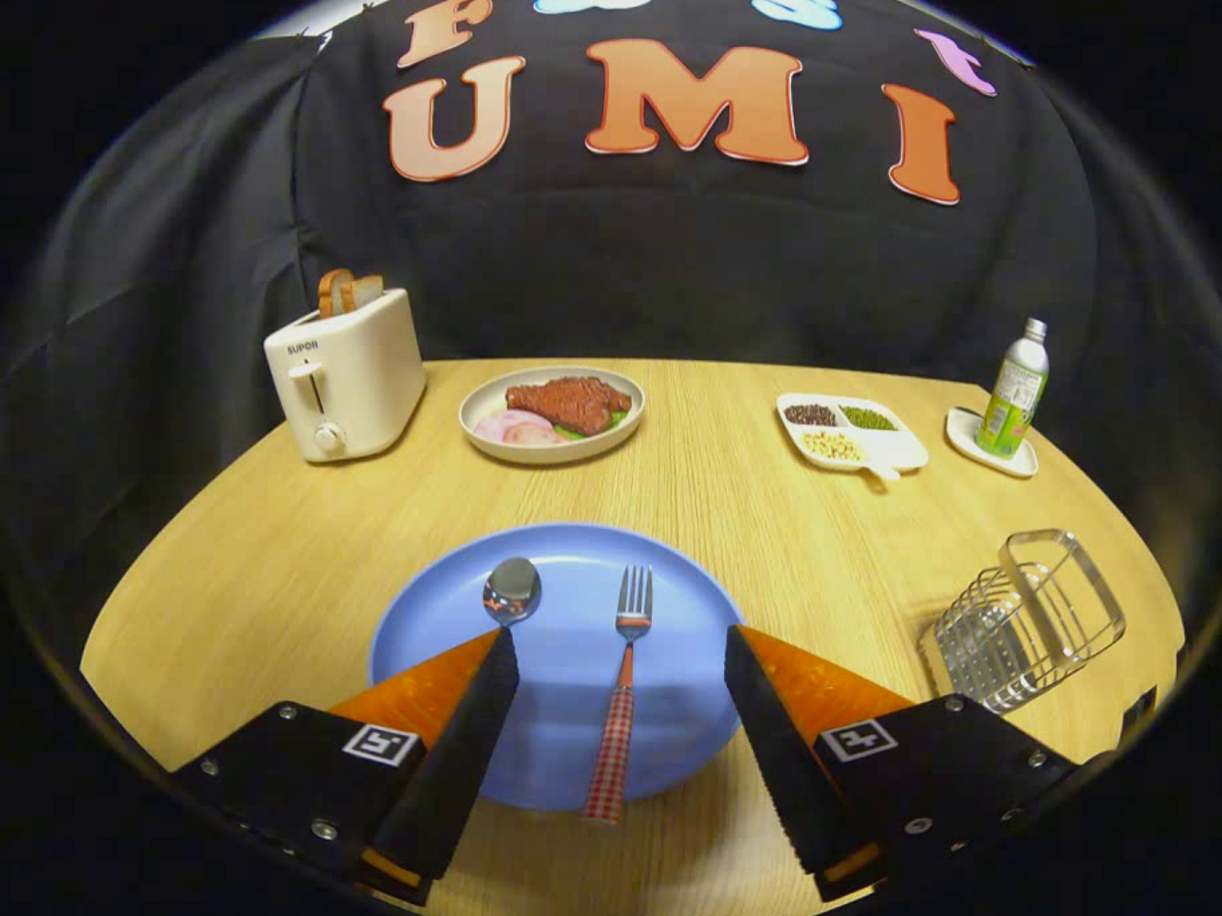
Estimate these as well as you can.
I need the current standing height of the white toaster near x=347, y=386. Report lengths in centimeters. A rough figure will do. 16 cm.
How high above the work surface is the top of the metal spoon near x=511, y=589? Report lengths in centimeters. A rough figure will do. 2 cm.
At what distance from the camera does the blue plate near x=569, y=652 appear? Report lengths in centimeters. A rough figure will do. 22 cm.
